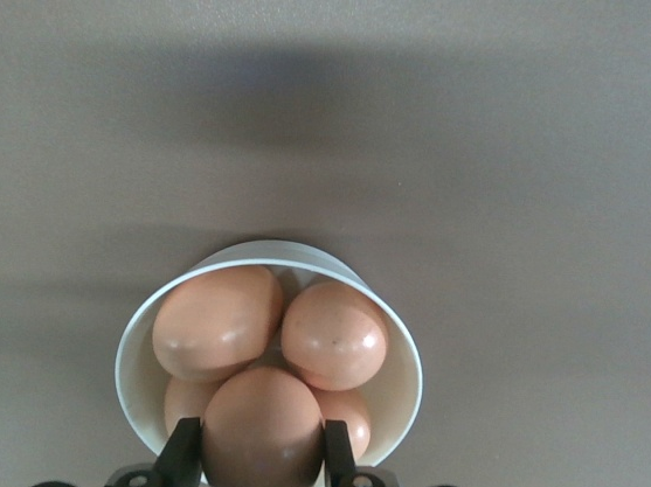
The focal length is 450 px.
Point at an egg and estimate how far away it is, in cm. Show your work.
Location: (263, 439)
Opposite edges: (202, 441), (321, 441)
Size in the image = 321 - 202 = 119 px
Physical size ~ 3.8 cm
Depth = focal length * physical size / size in the image = 450 * 3.8 / 119 = 14.4 cm
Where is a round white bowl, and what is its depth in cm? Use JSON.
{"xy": [137, 339], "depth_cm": 17.3}
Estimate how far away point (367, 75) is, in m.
0.164
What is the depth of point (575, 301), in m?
0.207
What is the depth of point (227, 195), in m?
0.185
